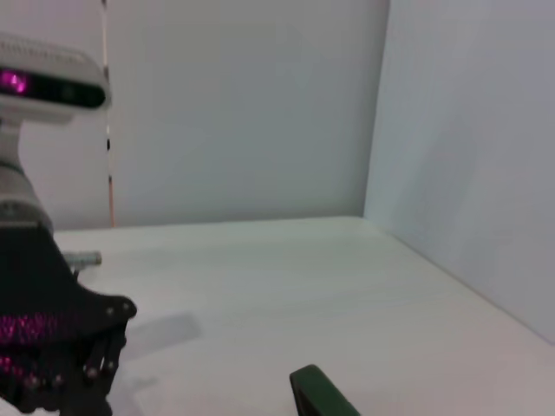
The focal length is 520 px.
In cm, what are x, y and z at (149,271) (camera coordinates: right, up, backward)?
(-15.7, -7.3, -61.7)

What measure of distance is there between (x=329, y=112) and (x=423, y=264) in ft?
0.876

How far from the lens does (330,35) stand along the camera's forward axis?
748 millimetres

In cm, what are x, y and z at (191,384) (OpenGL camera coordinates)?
(-7.6, -14.4, -43.6)

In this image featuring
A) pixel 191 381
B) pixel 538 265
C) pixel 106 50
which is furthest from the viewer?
pixel 106 50

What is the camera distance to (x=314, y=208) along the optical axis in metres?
0.851

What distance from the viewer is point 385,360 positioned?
19.37 inches

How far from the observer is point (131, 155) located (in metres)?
0.706

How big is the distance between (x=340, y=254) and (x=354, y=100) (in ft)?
0.806

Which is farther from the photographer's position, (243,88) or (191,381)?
(243,88)

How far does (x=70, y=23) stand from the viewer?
0.622 meters

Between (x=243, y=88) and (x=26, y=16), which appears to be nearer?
(x=26, y=16)

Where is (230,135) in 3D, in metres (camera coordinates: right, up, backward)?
(-0.076, 0.106, -0.749)

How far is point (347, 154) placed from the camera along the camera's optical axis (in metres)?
0.837

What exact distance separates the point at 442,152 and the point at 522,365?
27.0 cm

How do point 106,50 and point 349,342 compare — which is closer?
point 349,342

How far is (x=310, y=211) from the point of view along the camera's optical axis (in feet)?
2.794

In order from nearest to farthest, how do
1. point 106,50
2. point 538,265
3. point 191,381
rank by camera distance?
point 191,381
point 538,265
point 106,50

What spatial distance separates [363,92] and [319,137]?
9.6cm

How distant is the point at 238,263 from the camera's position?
0.660 meters

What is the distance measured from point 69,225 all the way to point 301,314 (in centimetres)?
35.3

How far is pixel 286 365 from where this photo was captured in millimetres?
470

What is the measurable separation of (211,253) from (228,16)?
308 mm
